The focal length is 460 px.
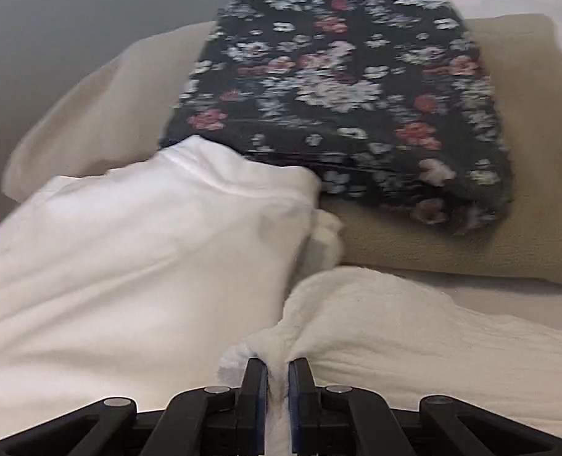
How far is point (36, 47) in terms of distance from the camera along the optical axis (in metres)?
1.172

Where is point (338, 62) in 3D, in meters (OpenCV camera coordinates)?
(0.046, -0.134, 0.353)

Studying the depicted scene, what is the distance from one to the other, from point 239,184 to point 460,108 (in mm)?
158

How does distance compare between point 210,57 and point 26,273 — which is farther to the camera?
point 210,57

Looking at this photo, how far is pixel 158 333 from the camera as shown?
0.210 meters

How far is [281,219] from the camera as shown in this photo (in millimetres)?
260

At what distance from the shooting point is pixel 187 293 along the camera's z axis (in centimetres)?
22.5

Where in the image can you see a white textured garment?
(494,361)

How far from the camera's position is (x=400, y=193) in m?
0.287

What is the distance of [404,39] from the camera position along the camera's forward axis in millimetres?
357

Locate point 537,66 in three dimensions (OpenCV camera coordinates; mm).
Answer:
(216, -141, 332)

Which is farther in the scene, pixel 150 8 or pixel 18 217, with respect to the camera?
pixel 150 8

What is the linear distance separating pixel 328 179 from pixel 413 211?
60 mm

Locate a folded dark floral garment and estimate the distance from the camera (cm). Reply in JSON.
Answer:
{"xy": [338, 101], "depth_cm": 31.9}

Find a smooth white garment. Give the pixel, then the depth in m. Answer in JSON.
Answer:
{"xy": [104, 267], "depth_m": 0.244}

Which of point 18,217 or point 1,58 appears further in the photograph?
point 1,58

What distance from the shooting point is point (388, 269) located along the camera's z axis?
309 millimetres

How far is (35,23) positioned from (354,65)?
1.230 m

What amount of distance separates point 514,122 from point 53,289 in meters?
0.330

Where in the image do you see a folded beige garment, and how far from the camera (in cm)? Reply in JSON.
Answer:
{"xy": [544, 218], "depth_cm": 26.3}

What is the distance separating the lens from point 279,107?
0.320m
